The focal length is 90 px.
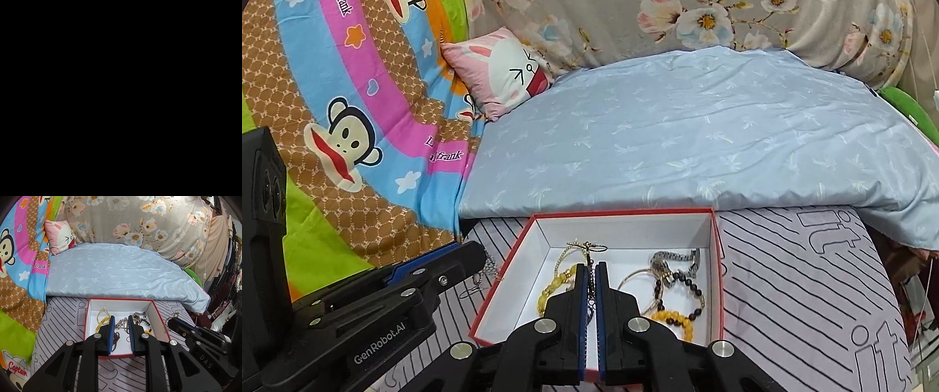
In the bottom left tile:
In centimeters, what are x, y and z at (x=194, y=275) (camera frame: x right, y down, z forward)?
(90.5, -22.6, 87.3)

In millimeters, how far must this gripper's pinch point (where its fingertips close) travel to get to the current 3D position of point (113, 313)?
212

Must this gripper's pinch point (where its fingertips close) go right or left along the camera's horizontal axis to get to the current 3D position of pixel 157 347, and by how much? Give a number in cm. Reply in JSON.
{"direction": "right", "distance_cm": 2.9}

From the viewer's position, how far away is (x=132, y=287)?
42.6 cm

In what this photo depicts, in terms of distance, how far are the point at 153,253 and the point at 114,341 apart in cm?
107.7

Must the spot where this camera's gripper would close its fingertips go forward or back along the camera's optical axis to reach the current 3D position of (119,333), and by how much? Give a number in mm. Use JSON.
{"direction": "forward", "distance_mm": 149}

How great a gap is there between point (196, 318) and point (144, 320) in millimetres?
831

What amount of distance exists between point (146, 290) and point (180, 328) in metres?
0.318

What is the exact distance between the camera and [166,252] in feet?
3.344

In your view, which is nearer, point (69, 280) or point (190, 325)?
point (190, 325)

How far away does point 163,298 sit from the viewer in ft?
1.419

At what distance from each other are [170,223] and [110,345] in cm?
125.3

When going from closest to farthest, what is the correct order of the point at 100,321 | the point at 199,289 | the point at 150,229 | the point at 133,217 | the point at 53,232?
1. the point at 100,321
2. the point at 53,232
3. the point at 199,289
4. the point at 133,217
5. the point at 150,229

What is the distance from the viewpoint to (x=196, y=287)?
63.6cm

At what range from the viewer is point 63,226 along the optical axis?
558mm

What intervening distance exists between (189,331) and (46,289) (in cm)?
47.5

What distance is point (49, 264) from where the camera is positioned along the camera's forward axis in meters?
0.433

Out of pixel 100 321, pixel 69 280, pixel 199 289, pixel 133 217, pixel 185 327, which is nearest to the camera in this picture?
pixel 185 327

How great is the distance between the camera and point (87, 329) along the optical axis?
229mm

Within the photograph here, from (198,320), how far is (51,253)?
1536mm

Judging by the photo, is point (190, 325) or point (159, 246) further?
point (159, 246)

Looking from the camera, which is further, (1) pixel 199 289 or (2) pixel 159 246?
(2) pixel 159 246

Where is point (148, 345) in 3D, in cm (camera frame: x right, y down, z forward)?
(2.2, 4.2, 6.5)

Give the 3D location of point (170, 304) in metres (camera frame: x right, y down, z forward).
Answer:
(0.255, 0.056, 0.432)

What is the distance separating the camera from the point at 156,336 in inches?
11.21

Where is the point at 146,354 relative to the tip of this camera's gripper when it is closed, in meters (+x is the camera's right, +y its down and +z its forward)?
(0.021, 0.014, -0.069)

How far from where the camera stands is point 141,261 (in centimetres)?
74.9
